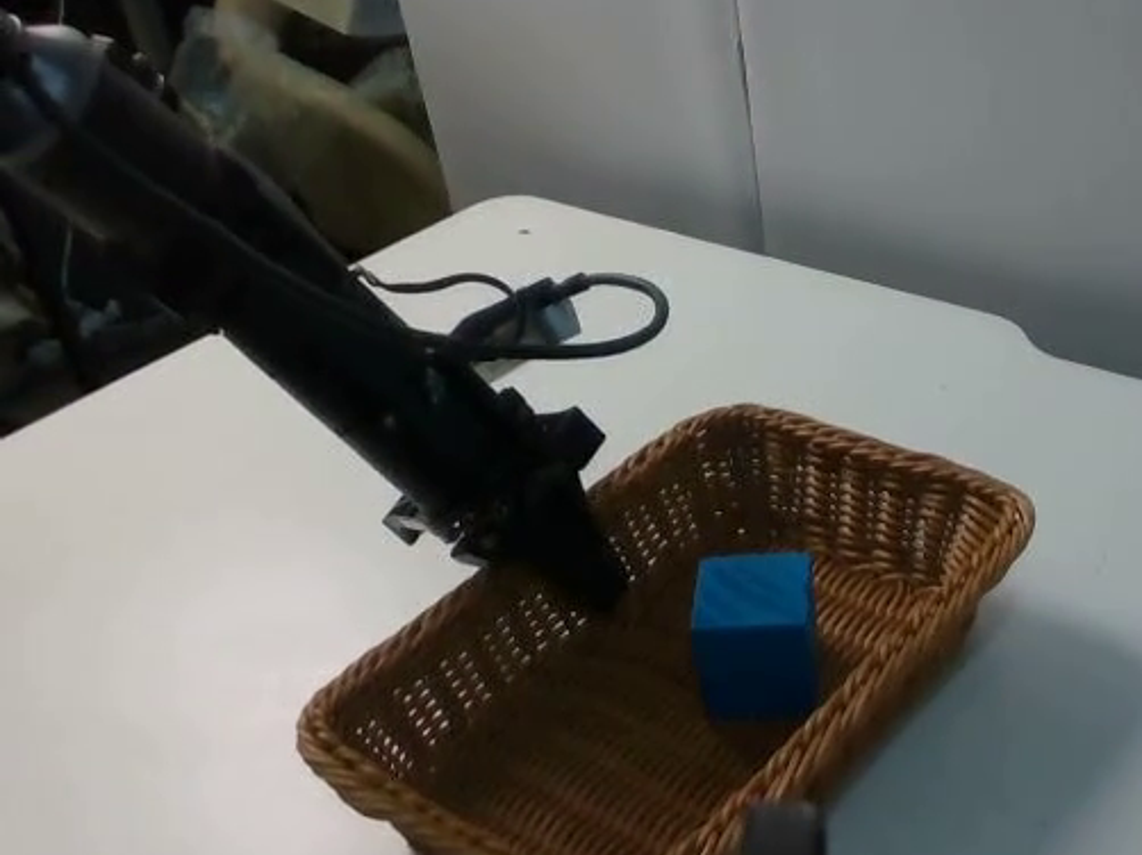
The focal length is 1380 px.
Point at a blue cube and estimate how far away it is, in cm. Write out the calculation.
Location: (751, 628)
Edge pixels: (751, 552), (758, 718)
Size in pixels = √((758 - 751)² + (718 - 552)²) = 166 px
True size ≈ 7.3 cm
Distance from the camera = focal length × true size / size in pixels = 1380 × 7.3 / 166 = 60.7 cm
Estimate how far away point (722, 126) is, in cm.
106.3
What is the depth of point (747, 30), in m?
0.994
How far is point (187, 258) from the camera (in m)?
0.503
